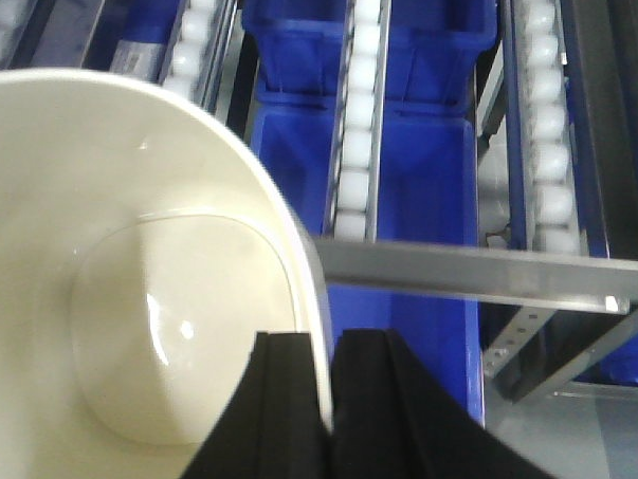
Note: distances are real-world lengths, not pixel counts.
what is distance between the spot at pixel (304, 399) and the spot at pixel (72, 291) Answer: ~0.140 m.
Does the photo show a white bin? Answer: Yes.
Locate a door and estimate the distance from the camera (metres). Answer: Not visible.
